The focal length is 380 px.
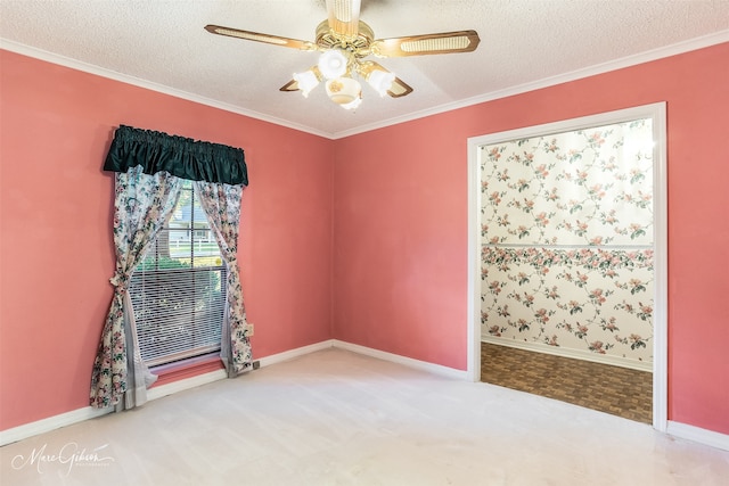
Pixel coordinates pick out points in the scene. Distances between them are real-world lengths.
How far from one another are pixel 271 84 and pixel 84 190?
1.53 meters

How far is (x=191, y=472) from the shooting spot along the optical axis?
80.0 inches

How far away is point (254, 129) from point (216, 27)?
6.79ft

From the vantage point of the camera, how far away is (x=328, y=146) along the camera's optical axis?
434 cm

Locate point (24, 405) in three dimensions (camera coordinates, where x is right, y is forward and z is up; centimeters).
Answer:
(-214, 236, -102)

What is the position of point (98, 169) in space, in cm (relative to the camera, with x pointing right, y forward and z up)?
(-188, 266, 52)

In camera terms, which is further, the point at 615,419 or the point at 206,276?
the point at 206,276

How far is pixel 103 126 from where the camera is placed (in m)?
2.68

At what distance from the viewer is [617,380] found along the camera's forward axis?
3336 mm

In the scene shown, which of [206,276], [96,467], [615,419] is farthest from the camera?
[206,276]

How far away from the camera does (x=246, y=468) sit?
2072mm

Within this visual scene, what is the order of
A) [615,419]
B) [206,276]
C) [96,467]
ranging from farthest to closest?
[206,276] → [615,419] → [96,467]

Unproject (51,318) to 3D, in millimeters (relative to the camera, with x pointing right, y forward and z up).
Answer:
(-2051, 2467, -493)

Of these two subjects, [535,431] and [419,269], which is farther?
[419,269]

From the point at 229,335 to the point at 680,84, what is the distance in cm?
380

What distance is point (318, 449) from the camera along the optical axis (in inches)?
88.6

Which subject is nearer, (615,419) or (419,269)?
(615,419)

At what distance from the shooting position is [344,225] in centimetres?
429

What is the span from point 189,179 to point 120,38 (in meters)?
1.08

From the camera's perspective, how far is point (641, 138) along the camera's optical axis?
3637mm

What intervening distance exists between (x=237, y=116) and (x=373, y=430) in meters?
2.88

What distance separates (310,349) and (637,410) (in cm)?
292

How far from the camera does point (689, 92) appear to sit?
235 centimetres
